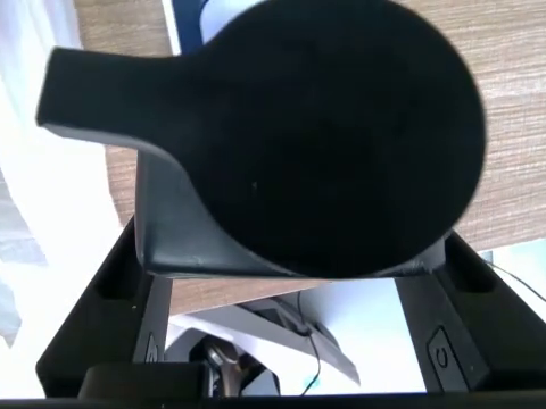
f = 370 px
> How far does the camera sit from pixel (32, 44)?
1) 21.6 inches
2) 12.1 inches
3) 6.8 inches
3)
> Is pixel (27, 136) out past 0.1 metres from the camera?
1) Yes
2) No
1)
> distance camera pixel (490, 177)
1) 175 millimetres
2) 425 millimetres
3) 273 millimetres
3)
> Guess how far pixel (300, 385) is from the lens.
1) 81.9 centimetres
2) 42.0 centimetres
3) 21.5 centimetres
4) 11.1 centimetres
1)
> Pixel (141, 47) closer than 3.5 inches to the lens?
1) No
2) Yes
1)
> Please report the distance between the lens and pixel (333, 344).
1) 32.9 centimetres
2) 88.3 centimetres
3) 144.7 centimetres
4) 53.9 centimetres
2)
